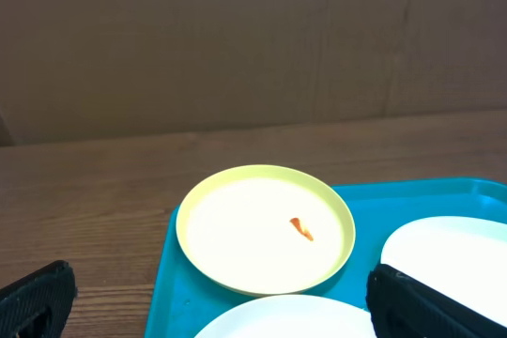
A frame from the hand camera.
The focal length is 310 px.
[request] Which vertical line of a 3x3 composition grid lies closer to the large turquoise-blue rectangular plastic tray at 387,205: right or left?
[A] left [B] right
[reply] B
[request] Would the test x < width / 2 evaluate to true for the large turquoise-blue rectangular plastic tray at 387,205?
[A] yes [B] no
[reply] B
